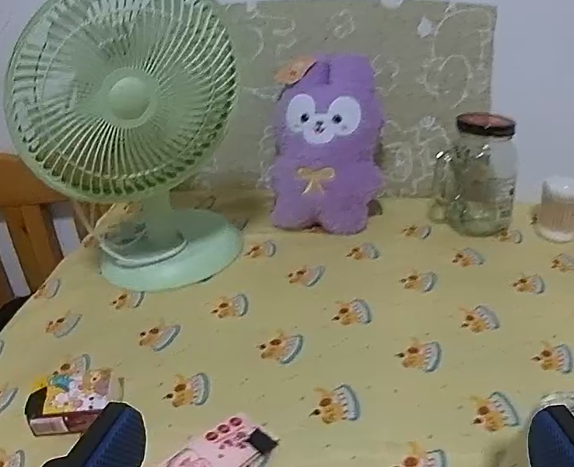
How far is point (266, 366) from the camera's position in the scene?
0.388 m

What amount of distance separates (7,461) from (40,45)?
1.098 feet

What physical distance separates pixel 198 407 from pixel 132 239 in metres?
0.272

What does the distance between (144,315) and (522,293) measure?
0.386 meters

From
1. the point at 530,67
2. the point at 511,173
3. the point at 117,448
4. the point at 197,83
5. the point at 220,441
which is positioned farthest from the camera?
the point at 530,67

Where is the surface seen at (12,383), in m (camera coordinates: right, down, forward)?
(-0.259, 0.131, 0.379)

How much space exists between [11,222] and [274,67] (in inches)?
21.17

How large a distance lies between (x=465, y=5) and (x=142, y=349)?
22.23 inches

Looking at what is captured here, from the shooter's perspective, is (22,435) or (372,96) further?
(372,96)

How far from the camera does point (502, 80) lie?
59.0 cm

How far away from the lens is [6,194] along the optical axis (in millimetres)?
739

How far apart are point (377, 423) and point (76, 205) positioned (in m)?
0.603

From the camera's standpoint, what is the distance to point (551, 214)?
53.8cm

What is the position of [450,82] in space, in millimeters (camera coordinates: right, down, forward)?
(218, -209, 605)

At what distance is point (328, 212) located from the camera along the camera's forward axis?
0.582m

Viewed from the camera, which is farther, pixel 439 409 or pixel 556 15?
pixel 556 15

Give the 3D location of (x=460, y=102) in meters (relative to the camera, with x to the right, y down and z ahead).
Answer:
(0.234, -0.185, 0.614)

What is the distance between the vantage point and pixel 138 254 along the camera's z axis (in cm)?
53.1

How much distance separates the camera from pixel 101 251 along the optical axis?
1.962ft

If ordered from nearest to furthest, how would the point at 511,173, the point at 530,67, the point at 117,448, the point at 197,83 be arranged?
the point at 117,448
the point at 197,83
the point at 511,173
the point at 530,67

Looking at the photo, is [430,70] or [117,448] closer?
[117,448]

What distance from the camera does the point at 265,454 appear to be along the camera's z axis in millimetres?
304

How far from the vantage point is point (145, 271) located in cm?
51.3
